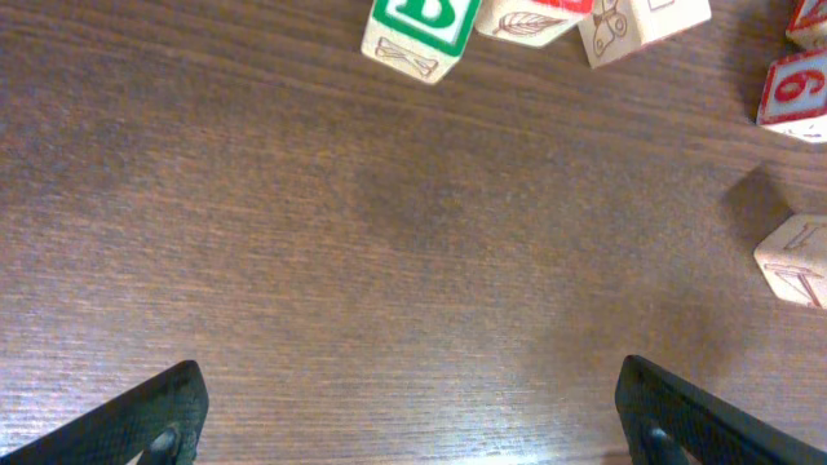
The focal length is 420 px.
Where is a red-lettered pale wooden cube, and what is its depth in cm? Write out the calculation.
Position in the image: (794, 98)
Edge pixels: (792, 56), (792, 136)
Apparent size = 136 - 56 = 80 px
True size: about 3.4 cm
Depth = focal length * true size / apparent size = 420 * 3.4 / 80 = 17.9 cm
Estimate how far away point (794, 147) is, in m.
0.19
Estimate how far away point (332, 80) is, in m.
0.15
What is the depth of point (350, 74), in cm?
15.1
